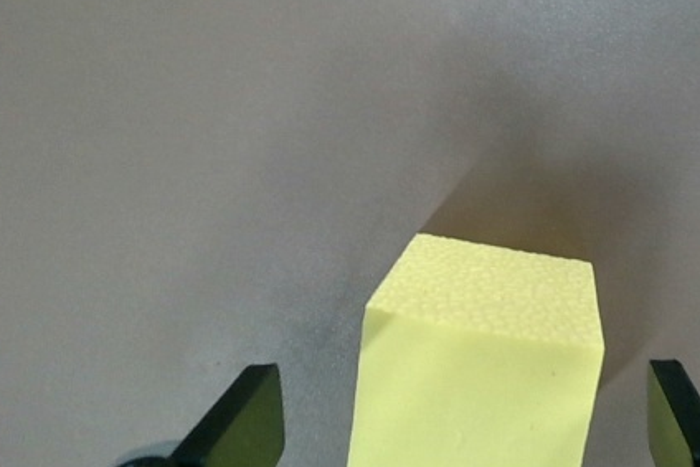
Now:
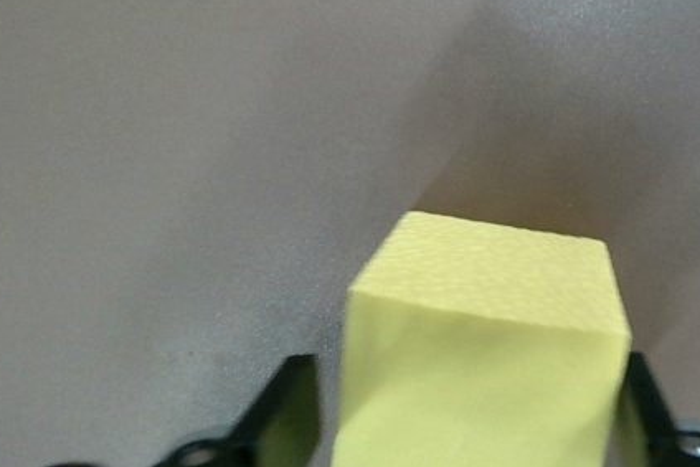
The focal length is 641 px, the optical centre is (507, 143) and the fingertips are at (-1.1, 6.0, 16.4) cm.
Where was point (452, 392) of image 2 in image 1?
[447, 395]
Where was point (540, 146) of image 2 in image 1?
[530, 175]
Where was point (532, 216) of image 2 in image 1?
[527, 239]
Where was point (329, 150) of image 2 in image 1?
[346, 178]
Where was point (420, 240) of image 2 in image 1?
[427, 261]
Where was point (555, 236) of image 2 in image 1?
[548, 258]
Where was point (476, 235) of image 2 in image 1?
[476, 256]
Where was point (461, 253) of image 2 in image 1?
[462, 273]
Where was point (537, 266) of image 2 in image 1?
[529, 286]
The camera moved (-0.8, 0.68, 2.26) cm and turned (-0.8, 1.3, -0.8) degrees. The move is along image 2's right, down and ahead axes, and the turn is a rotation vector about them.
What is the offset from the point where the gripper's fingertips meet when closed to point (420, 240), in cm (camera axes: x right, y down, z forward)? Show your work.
In image 1: (427, 261)
Lens distortion: small
Corrected for the turn = (427, 261) rotated by (0.8, -1.3, 0.8) degrees = (411, 251)
Shift in y = 251 − 240 = 11 px
Pixels from centre = 251 − 143 = 108 px
Depth = (focal length × move down − pixels from centre × move ahead) / shift = (641 × 0.68 − 108 × 2.26) / 11 = (435.88 − 244.08) / 11 = 191.8 / 11 = 17.4 cm
Right of the camera = (x − centre x) × depth / focal length = (420 − 507) × 17.4 / 641 = -2.4 cm
Down from the camera = (y − centre y) × depth / focal length = (240 − 143) × 17.4 / 641 = 2.6 cm
Offset = (right, down, depth) − fingertips = (-2.4, 2.6, 17.4) − (-1.1, 6.0, 16.4) = (-1.3, -3.4, 1.0) cm
Between the fingers? no
